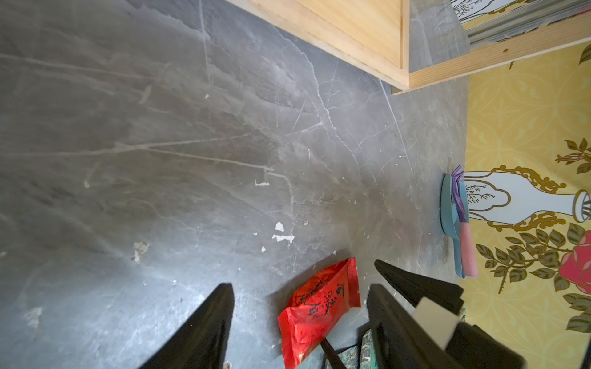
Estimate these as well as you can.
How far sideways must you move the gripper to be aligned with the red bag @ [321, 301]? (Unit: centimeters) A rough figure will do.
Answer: Around 2 centimeters to the right.
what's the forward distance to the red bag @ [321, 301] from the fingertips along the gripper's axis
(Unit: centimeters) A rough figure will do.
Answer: The red bag @ [321, 301]: 6 centimeters.
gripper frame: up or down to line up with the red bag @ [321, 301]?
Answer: It's down in the gripper's frame.
